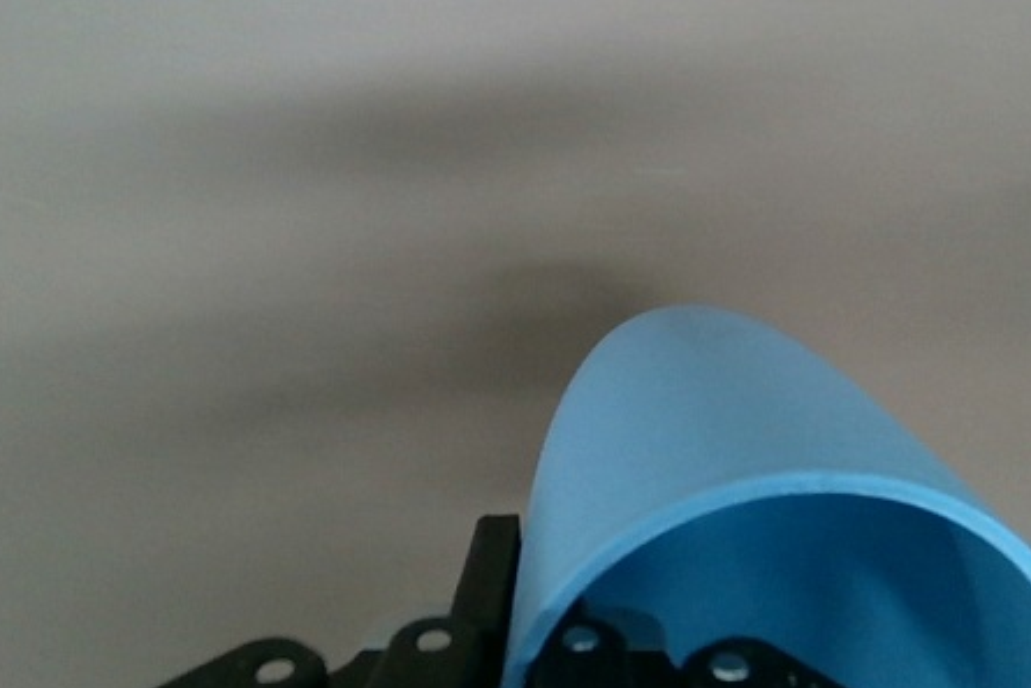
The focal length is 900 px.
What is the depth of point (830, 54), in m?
0.30
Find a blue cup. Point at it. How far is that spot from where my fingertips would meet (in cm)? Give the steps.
Where the fingertips would meet: at (527, 569), depth ~ 16.4 cm
Blue cup: at (724, 492), depth ~ 11.4 cm
Forward = object depth - fingertip depth = 11.4 - 16.4 = -5.0 cm
Right of the fingertips ~ 2.8 cm
Down from the fingertips ~ -2.9 cm
Total distance = sqrt(forward**2 + right**2 + down**2) = sqrt((-5.0)**2 + 2.8**2 + (-2.9)**2) = 6.4 cm
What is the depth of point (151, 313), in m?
0.29
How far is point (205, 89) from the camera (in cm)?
27.7
